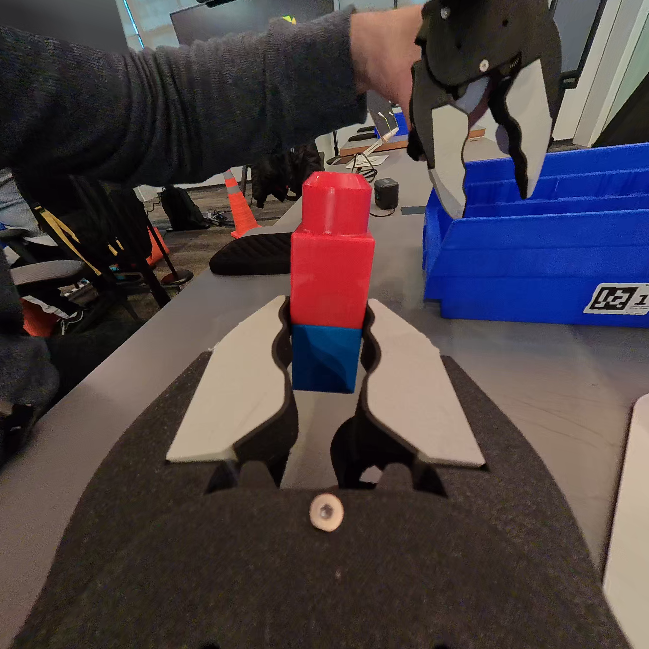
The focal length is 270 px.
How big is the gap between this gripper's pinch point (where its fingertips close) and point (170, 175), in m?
0.34

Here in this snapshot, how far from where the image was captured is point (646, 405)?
175 millimetres

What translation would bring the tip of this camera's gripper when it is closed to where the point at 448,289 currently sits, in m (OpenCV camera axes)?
(0.111, -0.021, 0.103)

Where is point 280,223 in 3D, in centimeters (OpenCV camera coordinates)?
(-12.2, -27.9, 75.0)

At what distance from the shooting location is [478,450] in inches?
2.51

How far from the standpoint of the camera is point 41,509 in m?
0.18

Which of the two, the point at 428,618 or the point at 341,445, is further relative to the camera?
the point at 341,445

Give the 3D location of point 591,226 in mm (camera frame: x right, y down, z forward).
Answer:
(178, -65, 182)

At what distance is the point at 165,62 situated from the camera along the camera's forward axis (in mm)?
287

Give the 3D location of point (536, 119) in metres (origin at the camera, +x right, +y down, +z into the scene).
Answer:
(0.163, -0.157, 0.209)

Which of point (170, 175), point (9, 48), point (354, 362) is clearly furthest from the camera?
point (170, 175)

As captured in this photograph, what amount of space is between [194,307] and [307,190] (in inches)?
12.49

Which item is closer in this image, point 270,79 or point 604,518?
point 604,518

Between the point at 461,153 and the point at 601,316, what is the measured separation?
0.18 meters

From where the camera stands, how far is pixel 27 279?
398 mm

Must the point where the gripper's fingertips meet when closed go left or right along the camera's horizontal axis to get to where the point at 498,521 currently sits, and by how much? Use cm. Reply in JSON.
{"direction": "right", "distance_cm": 3.2}

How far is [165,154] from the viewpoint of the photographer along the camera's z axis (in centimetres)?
32.6

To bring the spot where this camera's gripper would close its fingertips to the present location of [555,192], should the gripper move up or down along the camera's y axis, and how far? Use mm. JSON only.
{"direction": "up", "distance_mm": 152}

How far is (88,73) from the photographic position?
0.25m

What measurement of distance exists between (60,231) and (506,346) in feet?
5.78

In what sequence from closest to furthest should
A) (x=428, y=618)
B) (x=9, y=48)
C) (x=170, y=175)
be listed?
(x=428, y=618)
(x=9, y=48)
(x=170, y=175)

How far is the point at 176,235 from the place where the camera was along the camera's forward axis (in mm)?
3204

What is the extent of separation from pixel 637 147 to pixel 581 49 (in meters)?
1.34

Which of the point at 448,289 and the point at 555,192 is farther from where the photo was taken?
the point at 555,192

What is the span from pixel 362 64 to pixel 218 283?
0.31 m

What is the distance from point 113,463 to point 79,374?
15.09 inches

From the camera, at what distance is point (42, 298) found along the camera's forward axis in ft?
5.10
